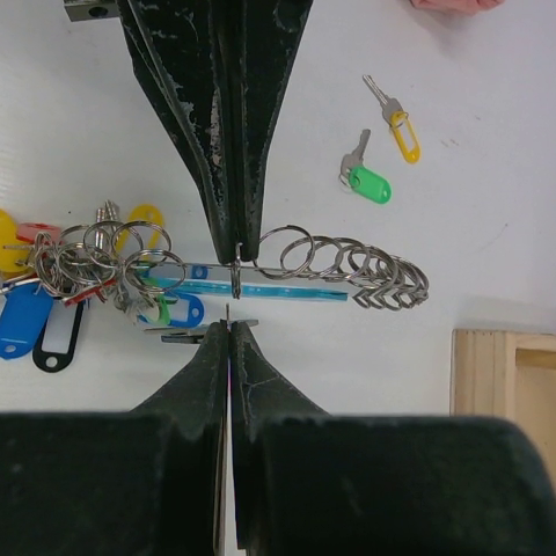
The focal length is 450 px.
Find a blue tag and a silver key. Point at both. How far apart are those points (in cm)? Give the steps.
Blue tag: at (23, 317), depth ~ 23.9 cm
Silver key: at (389, 104), depth ~ 39.7 cm
Offset across the image ~ 30.4 cm
Depth offset = 39.7 - 23.9 = 15.8 cm
Distance = sqrt(offset across the image**2 + depth offset**2) = sqrt(30.4**2 + 15.8**2) = 34.3 cm
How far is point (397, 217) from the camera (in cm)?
39.6
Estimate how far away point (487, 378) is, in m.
0.387
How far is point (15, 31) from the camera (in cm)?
25.6
